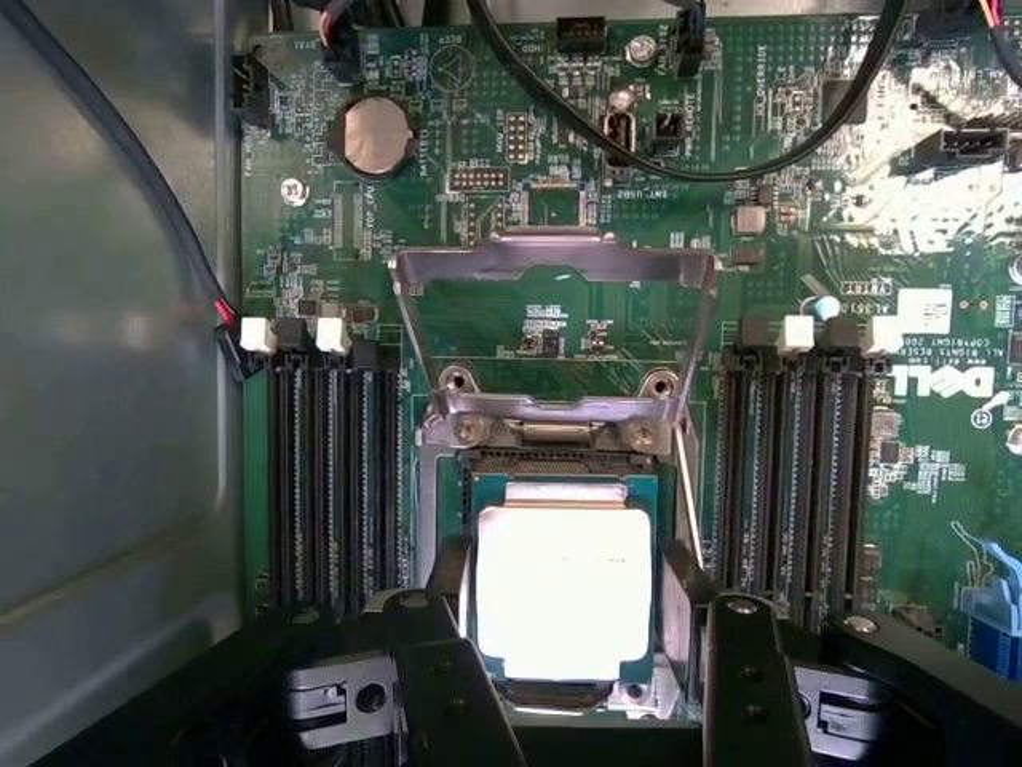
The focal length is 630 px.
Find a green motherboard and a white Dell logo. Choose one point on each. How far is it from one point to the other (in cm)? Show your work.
Green motherboard: at (896, 222), depth ≈ 16.2 cm
White Dell logo: at (946, 382), depth ≈ 16.3 cm
Offset in the image plane ≈ 4.4 cm
Depth offset = 16.3 − 16.2 = 0.1 cm
Total distance = √(offset in the image plane² + depth offset²) = √(4.4² + 0.1²) = 4.4 cm
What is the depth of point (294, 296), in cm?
18.0
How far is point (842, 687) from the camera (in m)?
0.093
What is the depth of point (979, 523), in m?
0.165
